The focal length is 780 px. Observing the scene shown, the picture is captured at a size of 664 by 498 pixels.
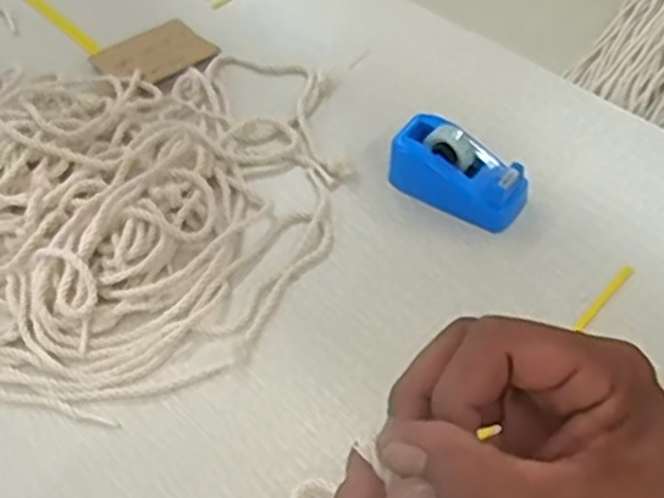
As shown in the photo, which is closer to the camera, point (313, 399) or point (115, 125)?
point (313, 399)

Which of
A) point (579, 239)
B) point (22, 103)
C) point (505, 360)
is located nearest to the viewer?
point (505, 360)

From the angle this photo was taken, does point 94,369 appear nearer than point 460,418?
No

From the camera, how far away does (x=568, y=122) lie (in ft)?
2.434

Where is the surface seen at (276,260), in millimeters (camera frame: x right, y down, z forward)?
(-47, 10, 659)

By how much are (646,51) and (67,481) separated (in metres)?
0.917

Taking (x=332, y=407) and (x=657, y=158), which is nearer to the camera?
(x=332, y=407)

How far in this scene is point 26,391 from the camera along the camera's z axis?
59.8 centimetres

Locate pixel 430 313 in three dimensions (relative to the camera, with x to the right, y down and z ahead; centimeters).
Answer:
(7.8, 5.1, 62.3)

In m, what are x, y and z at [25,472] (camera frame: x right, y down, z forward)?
(-0.221, 0.161, 0.562)

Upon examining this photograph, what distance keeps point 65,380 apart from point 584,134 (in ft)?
1.656

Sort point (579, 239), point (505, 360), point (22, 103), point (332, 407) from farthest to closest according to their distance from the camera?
point (22, 103) > point (579, 239) > point (332, 407) > point (505, 360)

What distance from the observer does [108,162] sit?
2.313 feet

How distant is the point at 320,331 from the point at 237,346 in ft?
0.216

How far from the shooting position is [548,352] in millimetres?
251

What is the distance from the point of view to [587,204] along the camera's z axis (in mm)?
680

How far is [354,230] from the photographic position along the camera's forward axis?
67.7cm

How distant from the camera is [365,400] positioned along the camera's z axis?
1.902ft

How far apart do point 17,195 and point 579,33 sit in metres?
0.957

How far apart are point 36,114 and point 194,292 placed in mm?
243

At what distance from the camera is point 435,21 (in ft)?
2.719

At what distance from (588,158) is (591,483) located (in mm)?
525

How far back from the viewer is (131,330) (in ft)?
2.043
